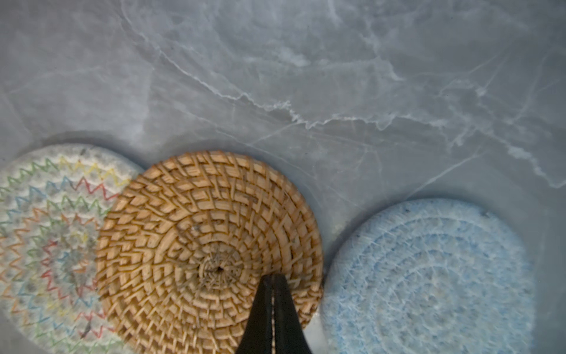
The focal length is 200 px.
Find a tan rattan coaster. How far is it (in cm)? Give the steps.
Location: (211, 223)
Edge pixels: (97, 252), (322, 252)
Span in pixels = 322 - 97 = 225 px
True span ≈ 10.9 cm
Distance = focal length · true span / span in pixels = 200 · 10.9 / 225 = 9.7 cm
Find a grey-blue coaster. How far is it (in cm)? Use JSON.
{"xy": [429, 286], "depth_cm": 9.6}
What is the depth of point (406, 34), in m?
0.090
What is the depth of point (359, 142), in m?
0.095
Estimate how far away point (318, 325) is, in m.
0.101
